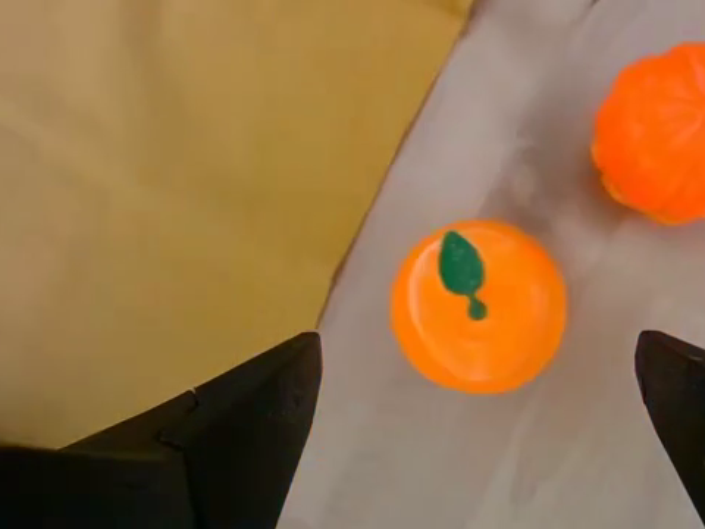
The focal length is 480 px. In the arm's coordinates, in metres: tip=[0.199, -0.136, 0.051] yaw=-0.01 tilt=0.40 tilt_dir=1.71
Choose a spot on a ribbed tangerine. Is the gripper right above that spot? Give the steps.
Ribbed tangerine: pixel (686, 130)
Where the gripper would land: (465, 346)
Offset right in the picture ~ 0.059 m
Offset up in the picture ~ 0.057 m
Picture right, in the arm's axes = (cos(yaw), sin(yaw)) = (cos(-0.01), sin(-0.01)) = (1.000, -0.010)
Picture up, in the arm's axes = (-sin(yaw), cos(yaw)) = (0.010, 1.000)
Move = offset right * picture right + offset up * picture up = 0.059 * (1.000, -0.010) + 0.057 * (0.010, 1.000) = (0.060, 0.056) m
New position = tip + move = (0.199, -0.136) + (0.060, 0.056) = (0.259, -0.080) m
Length of the move = sqrt(0.060**2 + 0.056**2) = 0.082 m
Lined up (within 0.02 m)? 0.082 >= 0.02, so no
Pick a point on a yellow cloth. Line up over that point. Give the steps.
Yellow cloth: pixel (141, 177)
Where the gripper would land: (465, 346)
Offset right in the picture ~ -0.121 m
Offset up in the picture ~ 0.058 m
Picture right, in the arm's axes = (cos(yaw), sin(yaw)) = (cos(-0.01), sin(-0.01)) = (1.000, -0.010)
Picture up, in the arm's axes = (-sin(yaw), cos(yaw)) = (0.010, 1.000)
Move = offset right * picture right + offset up * picture up = -0.121 * (1.000, -0.010) + 0.058 * (0.010, 1.000) = (-0.120, 0.059) m
New position = tip + move = (0.199, -0.136) + (-0.120, 0.059) = (0.079, -0.077) m
Length of the move = sqrt((-0.120)**2 + 0.059**2) = 0.134 m
Lined up to begin with (within 0.02 m)? 0.134 >= 0.02, so no
